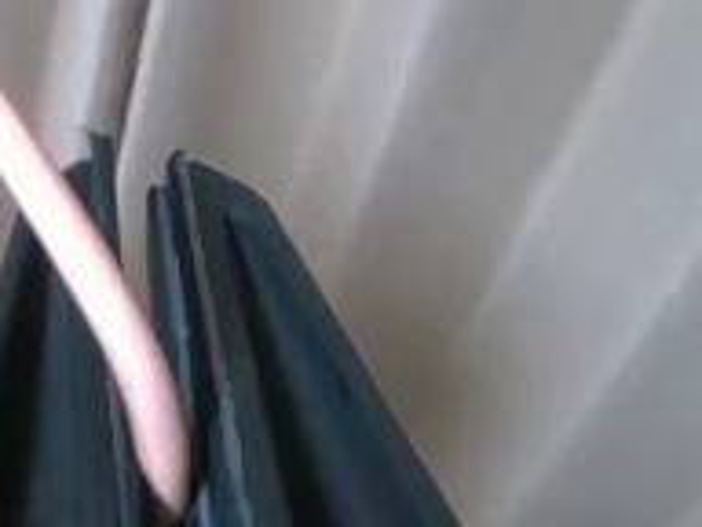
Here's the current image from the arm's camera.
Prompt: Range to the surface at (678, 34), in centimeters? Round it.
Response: About 71cm

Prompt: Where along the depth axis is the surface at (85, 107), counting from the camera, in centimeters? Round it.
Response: About 93cm

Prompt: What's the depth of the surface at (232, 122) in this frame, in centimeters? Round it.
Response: About 89cm

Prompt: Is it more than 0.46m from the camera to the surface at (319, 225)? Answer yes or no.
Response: Yes

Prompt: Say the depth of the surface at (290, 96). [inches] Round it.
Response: About 33in

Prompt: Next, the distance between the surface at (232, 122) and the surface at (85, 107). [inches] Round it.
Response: About 5in

